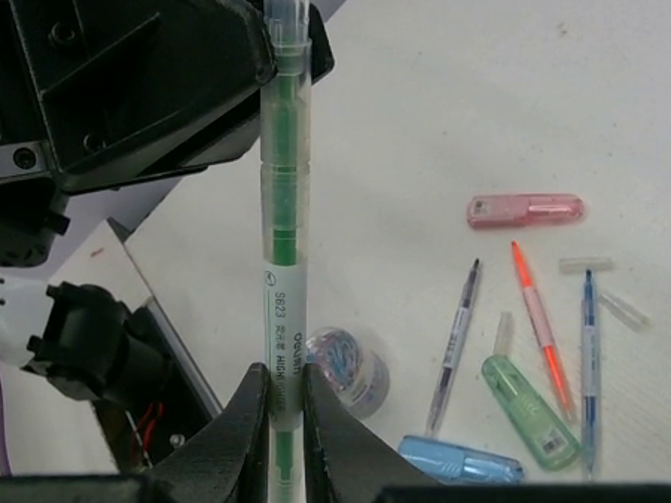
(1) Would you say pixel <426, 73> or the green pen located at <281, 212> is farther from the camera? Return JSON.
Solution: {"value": "pixel <426, 73>"}
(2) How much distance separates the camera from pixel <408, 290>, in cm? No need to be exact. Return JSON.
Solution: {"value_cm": 49}
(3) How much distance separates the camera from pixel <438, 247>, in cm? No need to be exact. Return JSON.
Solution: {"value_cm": 49}
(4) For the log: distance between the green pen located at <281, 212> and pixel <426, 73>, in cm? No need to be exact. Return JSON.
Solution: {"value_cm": 53}
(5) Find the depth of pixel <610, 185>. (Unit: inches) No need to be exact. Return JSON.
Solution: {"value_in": 18}
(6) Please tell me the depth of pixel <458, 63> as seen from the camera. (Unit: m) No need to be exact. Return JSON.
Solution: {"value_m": 0.60}
